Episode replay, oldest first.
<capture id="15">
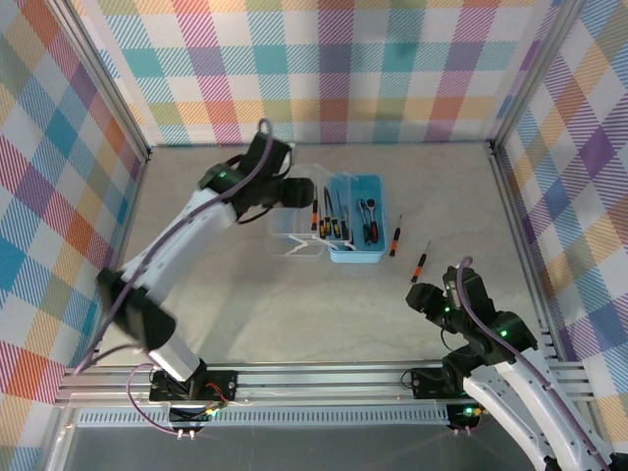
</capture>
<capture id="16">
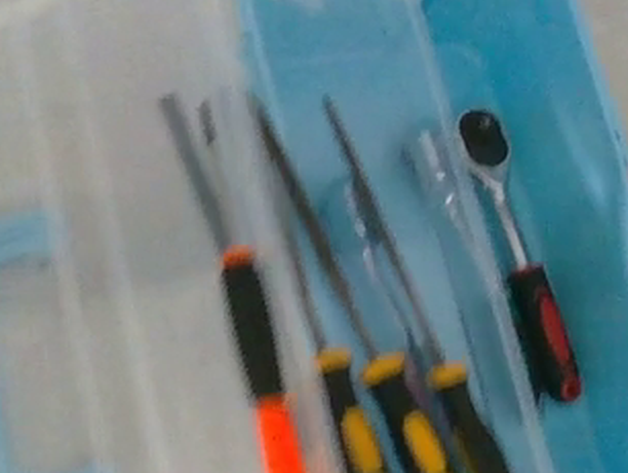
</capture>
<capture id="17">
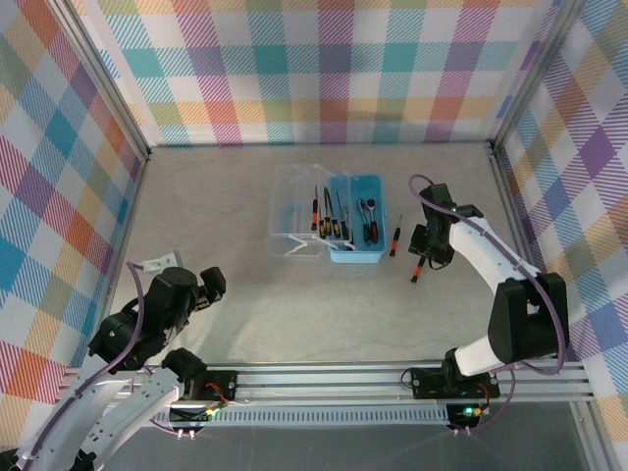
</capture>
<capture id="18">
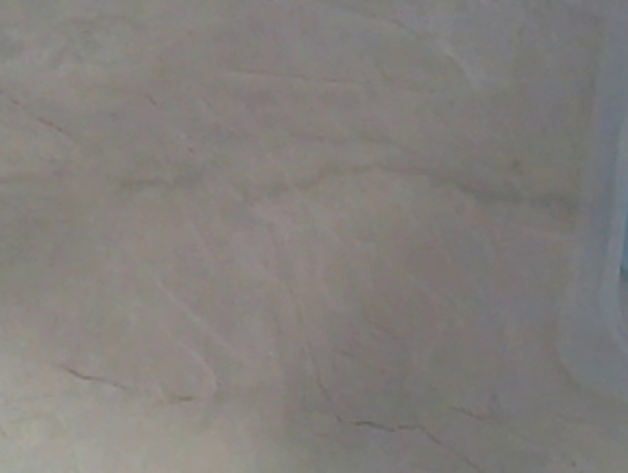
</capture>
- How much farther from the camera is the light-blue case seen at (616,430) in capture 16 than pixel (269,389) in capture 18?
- 5.7 cm
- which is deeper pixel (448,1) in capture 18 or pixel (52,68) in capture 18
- pixel (448,1) in capture 18
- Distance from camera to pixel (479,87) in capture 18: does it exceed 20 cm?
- yes
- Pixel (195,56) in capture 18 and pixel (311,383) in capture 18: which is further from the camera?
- pixel (195,56) in capture 18
